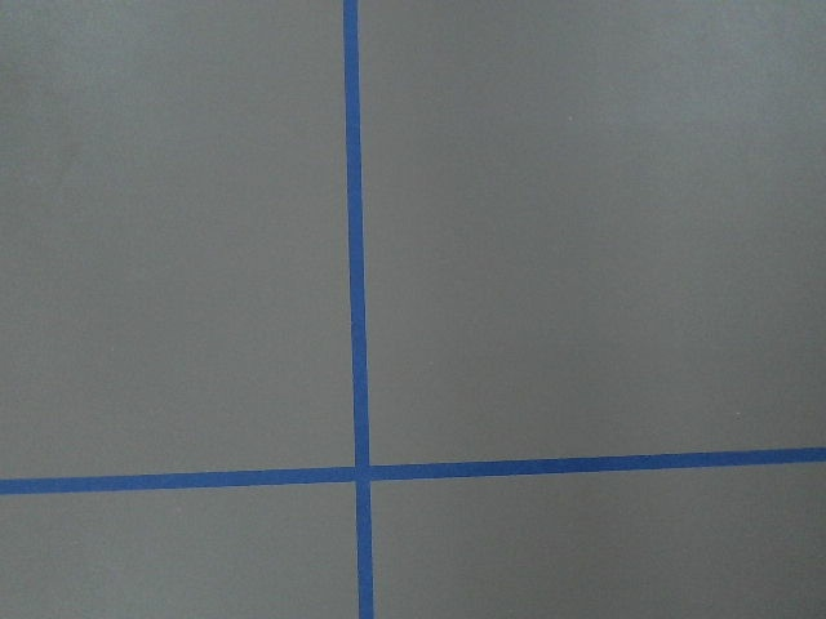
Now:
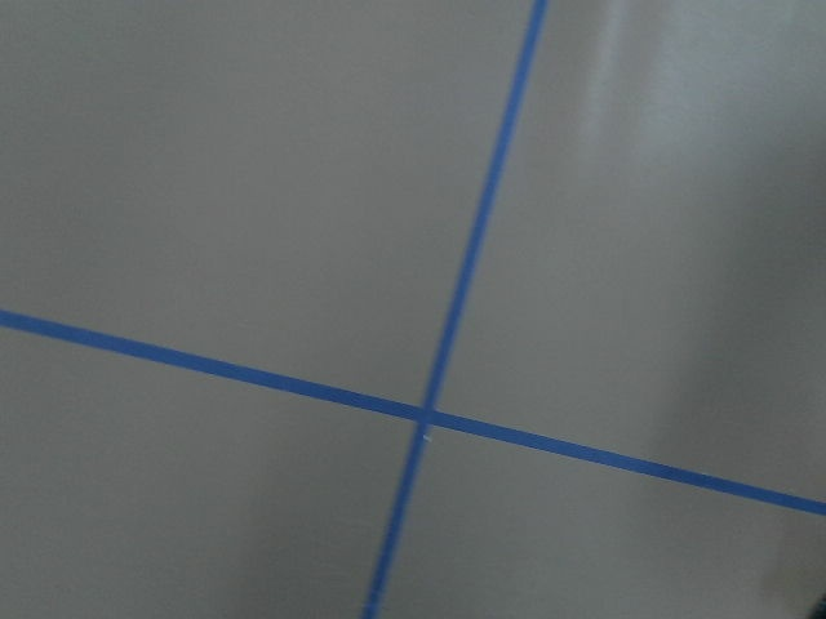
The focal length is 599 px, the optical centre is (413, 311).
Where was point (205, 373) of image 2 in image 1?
[707, 466]
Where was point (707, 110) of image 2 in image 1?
out of view
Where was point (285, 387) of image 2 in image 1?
[780, 460]
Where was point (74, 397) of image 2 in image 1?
[603, 519]
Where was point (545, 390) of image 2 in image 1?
out of view
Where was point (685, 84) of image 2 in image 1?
out of view
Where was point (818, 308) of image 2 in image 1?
out of view
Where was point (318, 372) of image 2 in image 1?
[805, 437]
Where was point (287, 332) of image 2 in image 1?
[767, 408]
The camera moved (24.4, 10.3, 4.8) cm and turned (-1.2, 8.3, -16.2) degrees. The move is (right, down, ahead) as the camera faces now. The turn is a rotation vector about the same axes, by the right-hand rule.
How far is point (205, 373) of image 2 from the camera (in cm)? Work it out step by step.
In image 1: (707, 466)
Lens distortion: small
With the camera's turn undone = (707, 466) rotated by (1.2, -8.3, 16.2) degrees = (557, 505)
Shift in x = 557 - 205 = 352 px
Pixels from centre = 557 - 413 = 144 px
Depth = (focal length * move right - pixels from centre * move ahead) / shift = (599 * 24.4 - 144 * 4.8) / 352 = (14615.6 - 691.2) / 352 = 13924.4 / 352 = 39.6 cm
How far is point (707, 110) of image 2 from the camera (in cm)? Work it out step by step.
In image 1: out of view, so can't triangulate
Estimated depth ≈ 45.3 cm
